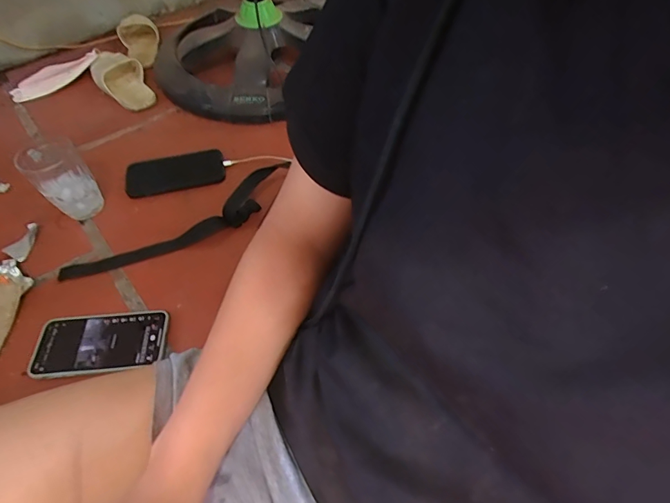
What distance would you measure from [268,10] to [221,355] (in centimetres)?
86.2

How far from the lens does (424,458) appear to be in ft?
0.770

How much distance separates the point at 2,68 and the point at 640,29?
4.196 ft

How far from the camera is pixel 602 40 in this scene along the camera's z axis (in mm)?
150

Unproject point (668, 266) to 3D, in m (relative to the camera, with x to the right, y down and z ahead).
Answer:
(0.125, 0.005, 0.153)

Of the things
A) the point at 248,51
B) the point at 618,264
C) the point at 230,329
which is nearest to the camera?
the point at 618,264

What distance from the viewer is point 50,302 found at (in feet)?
1.862

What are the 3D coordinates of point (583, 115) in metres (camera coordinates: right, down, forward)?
(0.097, -0.053, 0.159)

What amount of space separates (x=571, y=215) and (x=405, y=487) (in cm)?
16.8

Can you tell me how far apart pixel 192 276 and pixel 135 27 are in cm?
84.8

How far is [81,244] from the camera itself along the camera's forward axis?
0.638m

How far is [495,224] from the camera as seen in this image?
180 millimetres

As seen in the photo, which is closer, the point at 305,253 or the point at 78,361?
the point at 305,253

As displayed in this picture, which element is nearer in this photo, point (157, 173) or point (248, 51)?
point (157, 173)

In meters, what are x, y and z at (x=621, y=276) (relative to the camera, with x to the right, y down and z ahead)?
(0.112, 0.010, 0.161)

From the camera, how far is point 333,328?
11.46 inches

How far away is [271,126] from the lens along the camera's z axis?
0.819m

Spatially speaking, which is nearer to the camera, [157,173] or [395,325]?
[395,325]

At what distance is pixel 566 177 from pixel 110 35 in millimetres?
1222

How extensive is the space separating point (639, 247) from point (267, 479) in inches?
10.99

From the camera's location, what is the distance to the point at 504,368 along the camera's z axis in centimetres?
18.2

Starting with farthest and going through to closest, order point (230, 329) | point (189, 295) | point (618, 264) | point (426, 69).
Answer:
1. point (189, 295)
2. point (230, 329)
3. point (426, 69)
4. point (618, 264)

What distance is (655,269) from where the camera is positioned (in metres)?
0.155
